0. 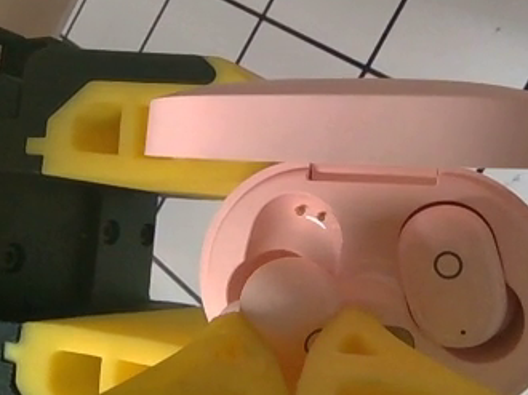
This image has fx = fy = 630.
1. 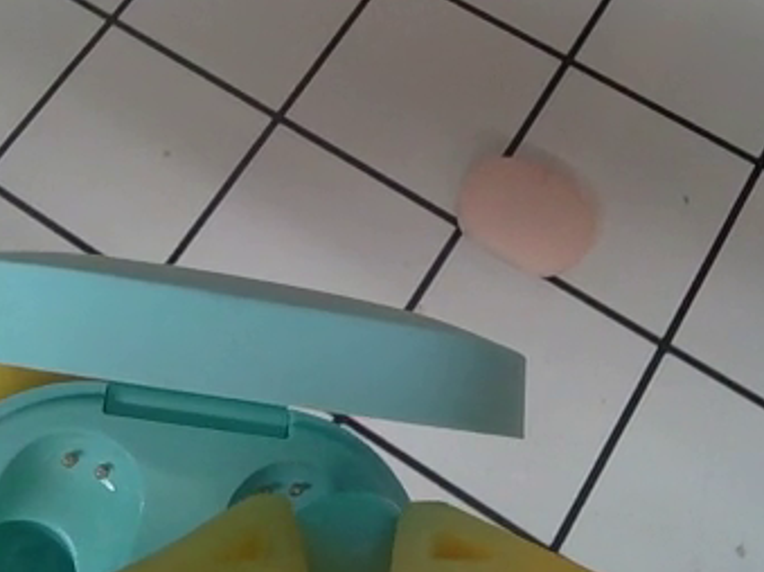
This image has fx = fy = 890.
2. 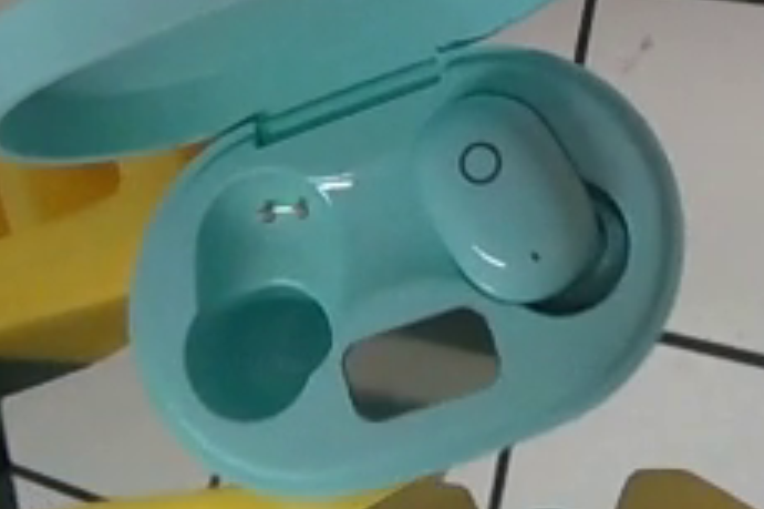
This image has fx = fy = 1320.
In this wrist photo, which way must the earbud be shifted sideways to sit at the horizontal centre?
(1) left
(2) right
1
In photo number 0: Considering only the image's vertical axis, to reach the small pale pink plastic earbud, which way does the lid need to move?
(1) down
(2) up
1
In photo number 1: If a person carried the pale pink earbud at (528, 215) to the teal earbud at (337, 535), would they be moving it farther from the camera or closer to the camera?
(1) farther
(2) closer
2
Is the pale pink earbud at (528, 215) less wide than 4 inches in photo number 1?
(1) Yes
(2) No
1
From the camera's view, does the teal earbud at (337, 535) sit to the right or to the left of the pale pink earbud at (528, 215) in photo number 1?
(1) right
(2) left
2
